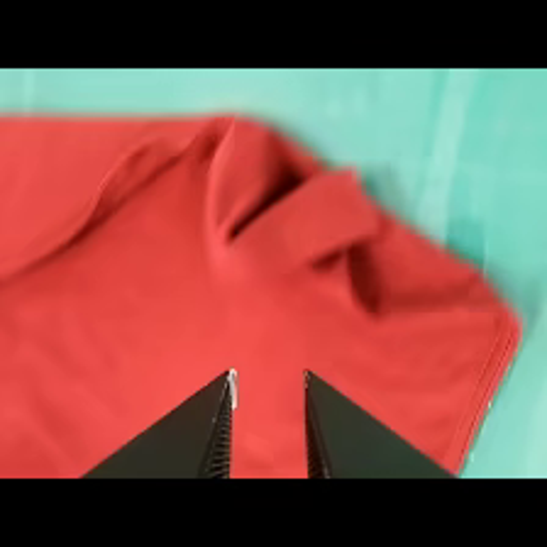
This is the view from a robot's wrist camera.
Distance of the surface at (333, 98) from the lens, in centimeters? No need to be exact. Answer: The camera is 35 centimeters from the surface at (333, 98).
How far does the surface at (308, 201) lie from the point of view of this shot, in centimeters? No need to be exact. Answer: Roughly 34 centimeters from the viewpoint.
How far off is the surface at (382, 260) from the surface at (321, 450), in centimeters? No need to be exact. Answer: Roughly 22 centimeters.
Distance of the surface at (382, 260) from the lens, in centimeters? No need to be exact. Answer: Roughly 34 centimeters.
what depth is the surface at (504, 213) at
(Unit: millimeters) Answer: 326 millimeters, roughly.
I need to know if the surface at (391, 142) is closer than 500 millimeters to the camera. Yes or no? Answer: yes
